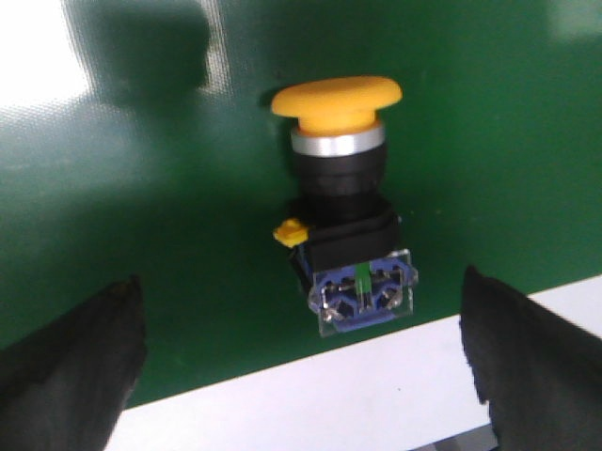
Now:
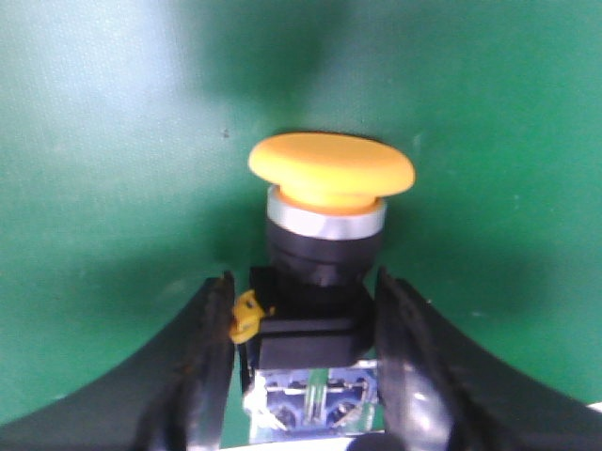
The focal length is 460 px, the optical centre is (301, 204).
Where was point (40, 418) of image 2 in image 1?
on the gripper
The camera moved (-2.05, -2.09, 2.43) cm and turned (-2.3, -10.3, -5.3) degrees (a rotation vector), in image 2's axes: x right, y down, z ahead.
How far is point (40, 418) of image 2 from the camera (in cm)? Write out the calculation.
Same point in image 1: it moves with the camera, so can't triangulate
Depth by eye ≈ 6.4 cm
